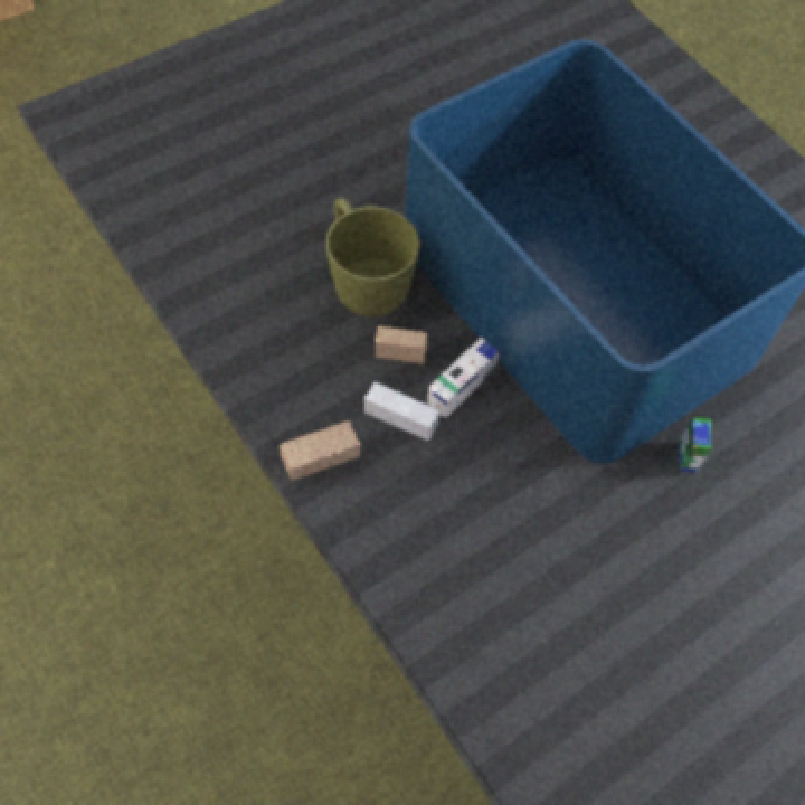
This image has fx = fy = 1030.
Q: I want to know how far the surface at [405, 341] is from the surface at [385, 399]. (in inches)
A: 2.8
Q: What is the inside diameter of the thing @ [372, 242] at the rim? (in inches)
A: 3.5
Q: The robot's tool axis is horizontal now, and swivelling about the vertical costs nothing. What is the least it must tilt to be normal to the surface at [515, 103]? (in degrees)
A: 0
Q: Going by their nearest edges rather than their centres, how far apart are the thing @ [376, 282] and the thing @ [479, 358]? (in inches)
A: 3.8
